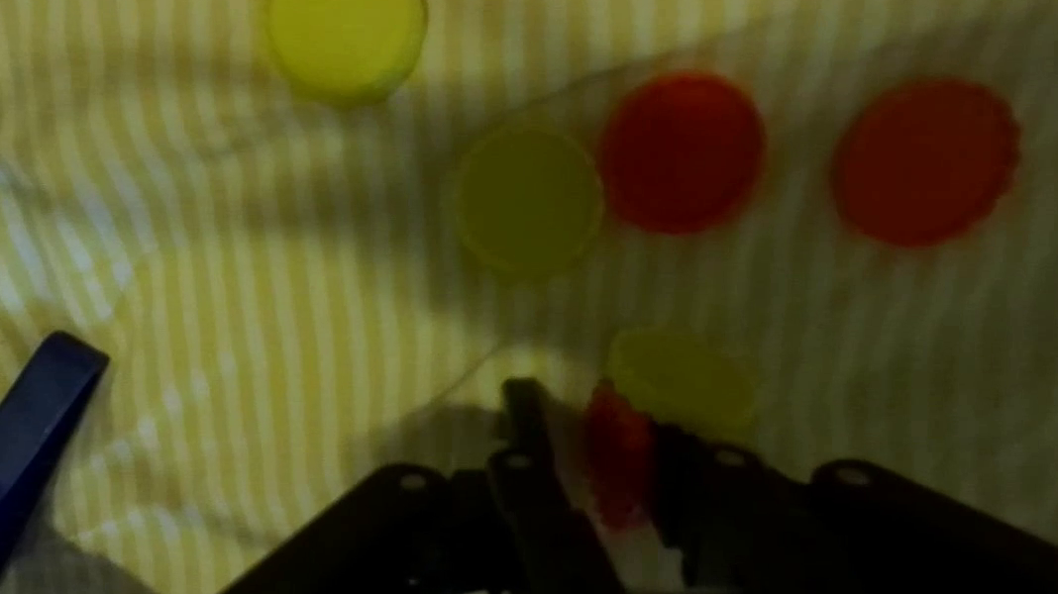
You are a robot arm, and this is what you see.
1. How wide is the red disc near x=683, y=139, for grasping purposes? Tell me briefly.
Around 32 millimeters across.
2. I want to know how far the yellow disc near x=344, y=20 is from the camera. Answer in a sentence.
The yellow disc near x=344, y=20 sits about 140 millimeters away.
